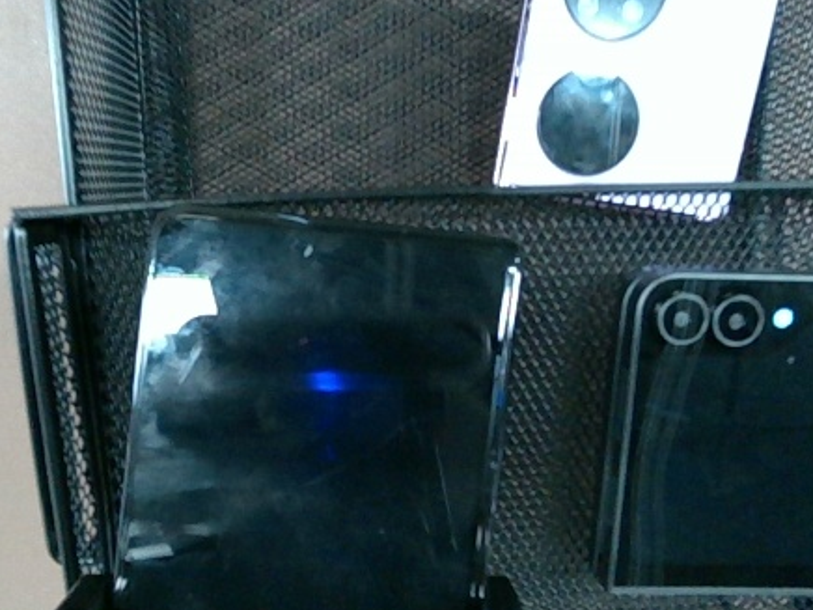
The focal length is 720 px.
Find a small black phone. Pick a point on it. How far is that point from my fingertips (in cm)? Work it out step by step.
Where the fingertips would meet: at (300, 605), depth ≈ 16.4 cm
Small black phone: at (763, 387), depth ≈ 17.4 cm
Ahead = object depth - fingertip depth = 17.4 - 16.4 = 1.0 cm
Right of the fingertips ≈ 11.2 cm
Down from the fingertips ≈ -4.9 cm
Distance = √(ahead² + right² + down²) = √(1.0² + 11.2² + (-4.9)²) = 12.3 cm
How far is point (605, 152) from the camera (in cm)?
21.6
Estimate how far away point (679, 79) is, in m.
0.213
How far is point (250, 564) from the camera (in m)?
0.137
